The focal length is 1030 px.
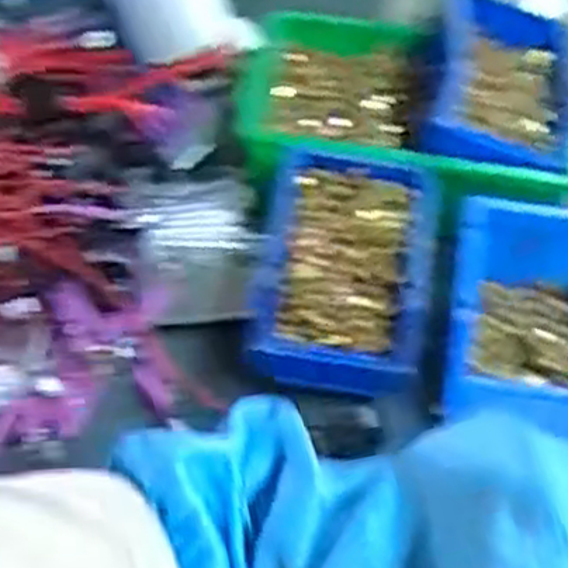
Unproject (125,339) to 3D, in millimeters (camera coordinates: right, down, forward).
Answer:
(-100, 37, 679)

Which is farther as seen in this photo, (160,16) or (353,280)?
(160,16)

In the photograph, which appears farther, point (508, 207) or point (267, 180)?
point (267, 180)

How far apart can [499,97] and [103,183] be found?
0.996ft

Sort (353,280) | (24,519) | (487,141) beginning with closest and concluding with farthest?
(24,519), (353,280), (487,141)

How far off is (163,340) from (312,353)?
104mm

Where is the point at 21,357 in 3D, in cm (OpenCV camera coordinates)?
(-16.0, 4.7, 66.0)

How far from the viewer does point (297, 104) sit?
2.732ft

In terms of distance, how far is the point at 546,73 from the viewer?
836mm

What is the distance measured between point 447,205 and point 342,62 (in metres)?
0.209

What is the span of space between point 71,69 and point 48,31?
0.057m

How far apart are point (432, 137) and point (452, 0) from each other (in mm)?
164

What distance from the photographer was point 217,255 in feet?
2.409

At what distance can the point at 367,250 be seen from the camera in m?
0.682

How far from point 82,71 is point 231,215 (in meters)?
0.230

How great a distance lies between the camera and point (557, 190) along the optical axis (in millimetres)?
715

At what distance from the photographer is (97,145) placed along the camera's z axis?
2.667ft

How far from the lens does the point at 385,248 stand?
682 mm

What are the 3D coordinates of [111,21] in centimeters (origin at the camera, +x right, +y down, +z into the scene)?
(-14.6, -22.5, 94.8)

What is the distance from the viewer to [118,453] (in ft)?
1.057

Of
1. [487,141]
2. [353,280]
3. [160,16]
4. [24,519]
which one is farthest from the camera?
[160,16]

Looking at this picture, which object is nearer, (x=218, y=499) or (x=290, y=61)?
(x=218, y=499)

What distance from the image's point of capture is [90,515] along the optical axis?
292 mm
